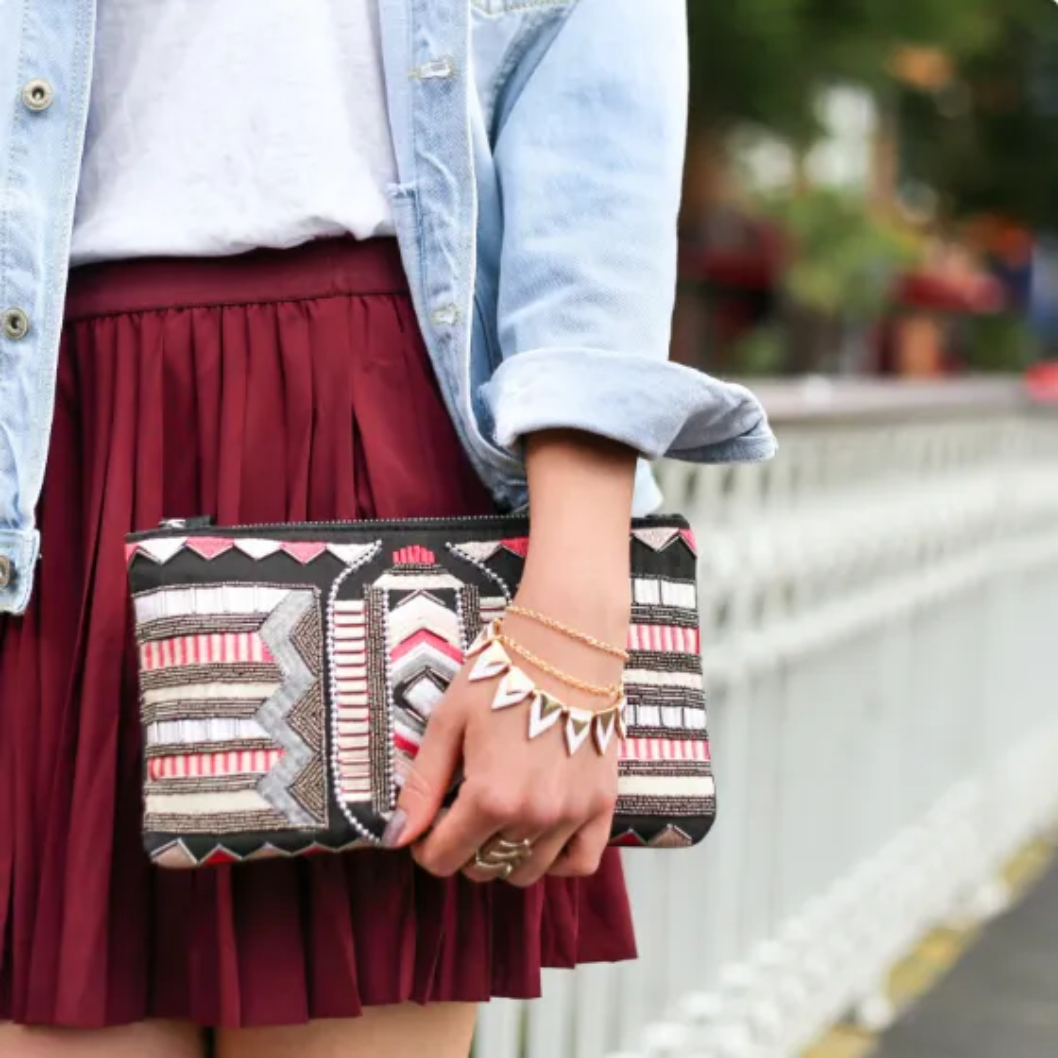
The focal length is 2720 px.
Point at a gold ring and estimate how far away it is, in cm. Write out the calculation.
Position in the image: (501, 856)
Edge pixels: (473, 864), (531, 849)
Apparent span = √((531 - 473)² + (864 - 849)²) = 60 px
Physical span ≈ 2.9 cm
Depth = focal length × physical span / apparent span = 2720 × 2.9 / 60 = 131.5 cm
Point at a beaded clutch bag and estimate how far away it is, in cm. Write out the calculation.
Position in the image: (365, 677)
Edge pixels: (144, 682), (699, 665)
Apparent span = √((699 - 144)² + (682 - 665)²) = 555 px
Physical span ≈ 26.6 cm
Depth = focal length × physical span / apparent span = 2720 × 26.6 / 555 = 130.4 cm
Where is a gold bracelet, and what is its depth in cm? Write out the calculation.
Position in the image: (543, 699)
Edge pixels: (467, 652), (626, 737)
Apparent span = √((626 - 467)² + (737 - 652)²) = 180 px
Physical span ≈ 8.5 cm
Depth = focal length × physical span / apparent span = 2720 × 8.5 / 180 = 128.4 cm
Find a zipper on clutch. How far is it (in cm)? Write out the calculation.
Position in the image: (363, 524)
Edge pixels: (133, 535), (684, 520)
Apparent span = √((684 - 133)² + (535 - 520)²) = 551 px
Physical span ≈ 26.6 cm
Depth = focal length × physical span / apparent span = 2720 × 26.6 / 551 = 131.3 cm
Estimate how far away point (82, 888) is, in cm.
130.9
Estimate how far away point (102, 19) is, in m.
1.370
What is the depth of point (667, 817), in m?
1.360
